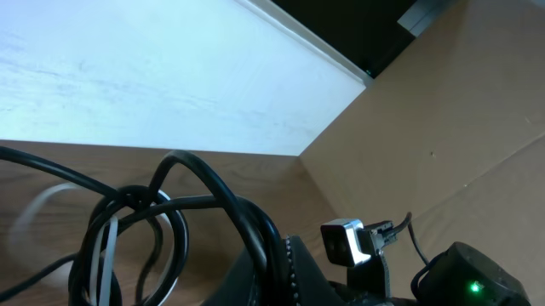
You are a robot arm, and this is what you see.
Prompt: i need the depth for the point at (232, 261)
(Unit: millimeters)
Response: Depth: 544mm.

Prompt: From where the camera sits, does the point at (511, 216) lie nearer than the point at (375, 155)? True or false?
Response: true

Prompt: What's the camera's distance to the point at (344, 47), in millimeters?
Response: Close to 801mm.

Prompt: How far away does the point at (416, 80) sit from the point where this was shot, in millimeters?
Response: The camera is 821mm from the point at (416, 80).

Prompt: How far is the point at (344, 47) to the point at (511, 216), in millimeters?
Response: Somewhere around 615mm.

